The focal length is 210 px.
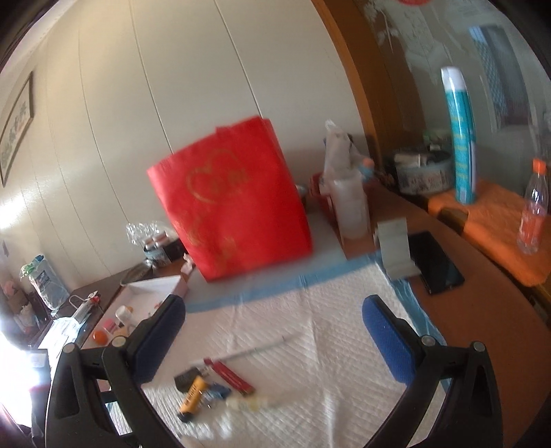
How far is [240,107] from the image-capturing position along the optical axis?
69.7 cm

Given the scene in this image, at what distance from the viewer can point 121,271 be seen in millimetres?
968

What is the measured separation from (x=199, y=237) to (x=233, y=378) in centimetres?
27.7

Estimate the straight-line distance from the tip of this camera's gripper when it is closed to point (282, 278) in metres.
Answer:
0.292

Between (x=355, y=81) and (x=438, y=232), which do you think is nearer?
(x=438, y=232)

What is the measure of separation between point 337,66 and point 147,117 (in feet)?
2.638

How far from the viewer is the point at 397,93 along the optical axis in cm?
56.9

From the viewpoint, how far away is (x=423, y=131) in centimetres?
62.2

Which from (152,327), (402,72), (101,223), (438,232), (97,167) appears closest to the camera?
(152,327)

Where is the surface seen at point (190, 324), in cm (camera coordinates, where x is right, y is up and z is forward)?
(-16.5, -18.3, 37.2)

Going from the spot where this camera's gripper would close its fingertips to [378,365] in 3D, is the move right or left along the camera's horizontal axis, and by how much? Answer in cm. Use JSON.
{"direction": "right", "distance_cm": 12.5}

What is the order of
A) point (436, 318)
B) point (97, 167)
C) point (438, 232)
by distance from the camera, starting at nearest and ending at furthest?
point (436, 318)
point (438, 232)
point (97, 167)

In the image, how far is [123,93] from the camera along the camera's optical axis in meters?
0.612

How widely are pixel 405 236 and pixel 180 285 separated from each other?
1.597 ft

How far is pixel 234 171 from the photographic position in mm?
356

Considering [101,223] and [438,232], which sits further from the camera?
[101,223]

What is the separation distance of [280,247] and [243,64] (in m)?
0.711

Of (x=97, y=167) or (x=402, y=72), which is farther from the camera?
(x=97, y=167)

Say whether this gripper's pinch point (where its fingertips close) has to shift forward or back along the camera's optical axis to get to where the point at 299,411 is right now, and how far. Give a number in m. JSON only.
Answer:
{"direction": "forward", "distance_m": 0.050}

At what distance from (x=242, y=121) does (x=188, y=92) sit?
0.571 metres

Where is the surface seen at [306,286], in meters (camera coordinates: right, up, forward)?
(0.059, -0.097, 0.371)

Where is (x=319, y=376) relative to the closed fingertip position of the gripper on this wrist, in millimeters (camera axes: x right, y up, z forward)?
(55, -141, 86)

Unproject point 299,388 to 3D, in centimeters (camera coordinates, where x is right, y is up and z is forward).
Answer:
(3.1, -19.1, 20.8)

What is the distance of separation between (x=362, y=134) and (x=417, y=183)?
37.3cm

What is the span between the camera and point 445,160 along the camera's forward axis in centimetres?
43.0

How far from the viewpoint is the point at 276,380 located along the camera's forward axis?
0.747ft

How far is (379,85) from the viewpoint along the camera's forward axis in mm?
564
